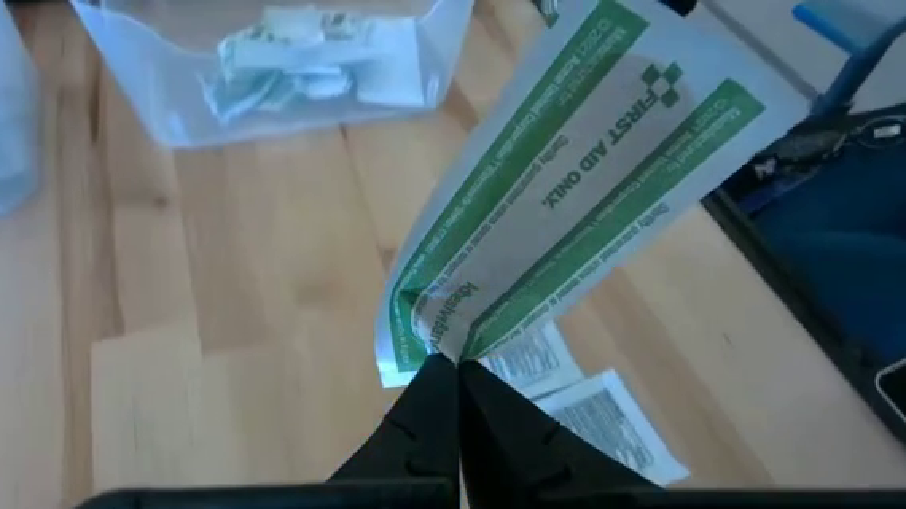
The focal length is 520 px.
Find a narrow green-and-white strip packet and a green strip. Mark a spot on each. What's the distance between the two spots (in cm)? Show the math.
Narrow green-and-white strip packet: pixel (639, 110), depth ~ 8.6 cm
Green strip: pixel (731, 108), depth ~ 8.1 cm
Difference across the image ~ 1.3 cm
Depth difference = 8.6 - 8.1 = 0.5 cm
Straight-line distance = sqrt(difference across the image**2 + depth difference**2) = sqrt(1.3**2 + 0.5**2) = 1.4 cm
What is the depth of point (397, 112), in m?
0.312
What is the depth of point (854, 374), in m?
0.234
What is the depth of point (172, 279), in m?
0.237
